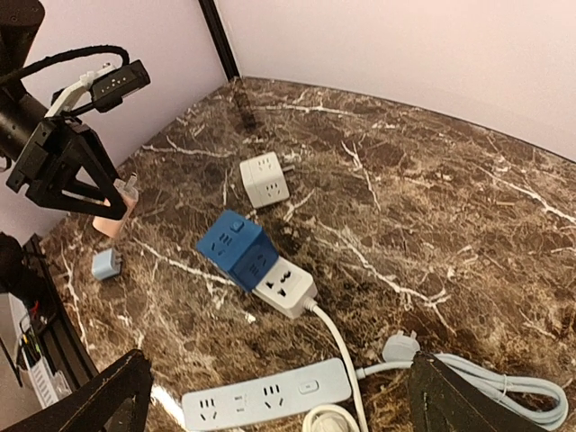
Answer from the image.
Estimate the left/right move needed to align the gripper with the blue cube socket at (235, 243). Give it in metres. Round it. Just the number. Count right as positive. Answer: -0.05
How far off is the power strip at (292, 391) from the hand's fingertips? Give it in metres. Round it. Just the number. Answer: 0.21
In the approach direction, what's the distance between the fingertips and the blue cube socket at (235, 243)? Give it in metres. Round it. Just the number. Answer: 0.21
